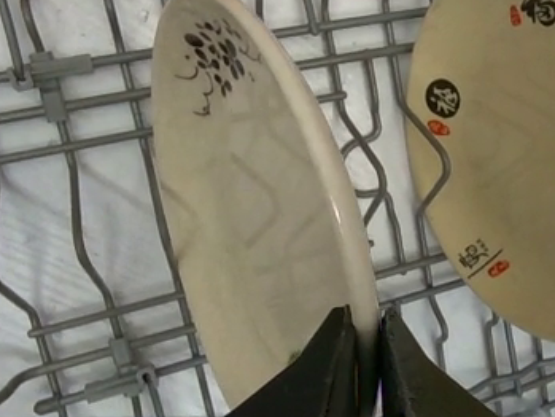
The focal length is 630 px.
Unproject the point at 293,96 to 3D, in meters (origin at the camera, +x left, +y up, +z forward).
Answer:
(-0.003, 0.023, 0.128)

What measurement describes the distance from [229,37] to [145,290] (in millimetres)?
147

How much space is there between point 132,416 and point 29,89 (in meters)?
0.143

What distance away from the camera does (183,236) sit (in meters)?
0.234

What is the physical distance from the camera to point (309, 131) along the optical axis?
0.408ft

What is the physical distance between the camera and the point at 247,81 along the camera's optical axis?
0.559ft

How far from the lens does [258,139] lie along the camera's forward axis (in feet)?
0.578

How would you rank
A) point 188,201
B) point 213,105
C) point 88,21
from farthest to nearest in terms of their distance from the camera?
point 88,21, point 188,201, point 213,105

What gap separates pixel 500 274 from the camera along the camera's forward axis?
26.7 centimetres

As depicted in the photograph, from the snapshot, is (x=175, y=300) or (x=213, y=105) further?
(x=175, y=300)

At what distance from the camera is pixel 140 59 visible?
26.4 centimetres

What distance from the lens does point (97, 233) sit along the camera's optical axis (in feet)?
0.893

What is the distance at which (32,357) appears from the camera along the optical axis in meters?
0.276

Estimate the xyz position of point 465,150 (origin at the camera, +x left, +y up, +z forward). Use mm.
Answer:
(-84, 26, 274)

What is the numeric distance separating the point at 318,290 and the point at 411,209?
0.484ft

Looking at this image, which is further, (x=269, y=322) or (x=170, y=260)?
(x=170, y=260)

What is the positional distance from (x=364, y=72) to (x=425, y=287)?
10.8cm

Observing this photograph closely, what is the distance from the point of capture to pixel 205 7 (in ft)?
0.535

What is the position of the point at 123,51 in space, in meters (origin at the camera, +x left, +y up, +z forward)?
(0.060, 0.062, 0.262)

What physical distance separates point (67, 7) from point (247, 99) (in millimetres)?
119

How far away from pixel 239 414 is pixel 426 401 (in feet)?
0.084

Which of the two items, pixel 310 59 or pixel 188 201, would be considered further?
pixel 310 59

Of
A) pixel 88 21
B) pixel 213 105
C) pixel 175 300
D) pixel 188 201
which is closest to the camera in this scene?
pixel 213 105
